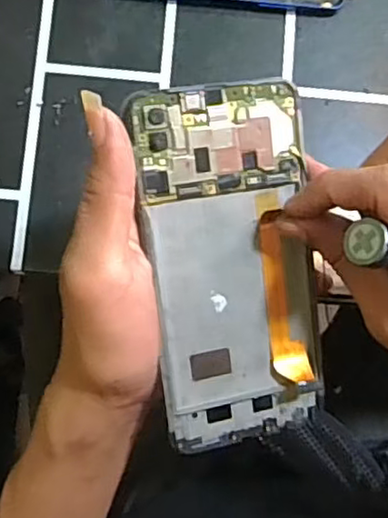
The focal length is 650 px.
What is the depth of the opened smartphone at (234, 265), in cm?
26.9
